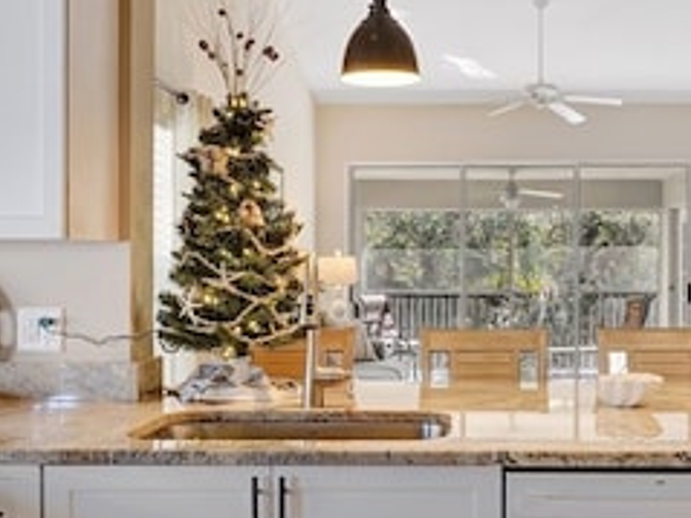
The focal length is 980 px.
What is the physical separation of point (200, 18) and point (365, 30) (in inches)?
77.4

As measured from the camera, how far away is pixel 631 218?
9145mm

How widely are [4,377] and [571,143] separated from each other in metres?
7.03

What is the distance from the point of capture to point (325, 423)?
2.65 meters

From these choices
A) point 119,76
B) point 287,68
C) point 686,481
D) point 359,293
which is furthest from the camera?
point 359,293

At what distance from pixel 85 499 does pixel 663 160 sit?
25.7ft

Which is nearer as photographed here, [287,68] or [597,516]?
[597,516]

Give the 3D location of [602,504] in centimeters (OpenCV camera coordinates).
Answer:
(51, 49, 189)

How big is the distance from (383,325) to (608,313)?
2150 millimetres

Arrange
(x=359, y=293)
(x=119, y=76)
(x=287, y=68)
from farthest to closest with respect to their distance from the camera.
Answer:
1. (x=359, y=293)
2. (x=287, y=68)
3. (x=119, y=76)

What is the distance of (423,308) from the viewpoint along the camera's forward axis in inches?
367

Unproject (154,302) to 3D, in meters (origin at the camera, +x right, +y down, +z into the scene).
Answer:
(-0.62, 0.15, 3.34)

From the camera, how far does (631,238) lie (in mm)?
9130

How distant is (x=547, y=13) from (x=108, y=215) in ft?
16.0

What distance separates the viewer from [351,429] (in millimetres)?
2615

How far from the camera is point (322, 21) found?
7.36 m

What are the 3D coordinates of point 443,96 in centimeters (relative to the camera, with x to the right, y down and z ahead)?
(93, -147, 912)

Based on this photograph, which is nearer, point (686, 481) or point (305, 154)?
point (686, 481)

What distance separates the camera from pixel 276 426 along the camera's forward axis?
2663mm

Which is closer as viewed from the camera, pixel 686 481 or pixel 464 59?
pixel 686 481

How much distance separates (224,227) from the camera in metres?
3.39

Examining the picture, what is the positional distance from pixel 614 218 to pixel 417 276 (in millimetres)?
1939

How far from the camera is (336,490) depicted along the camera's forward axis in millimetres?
1987
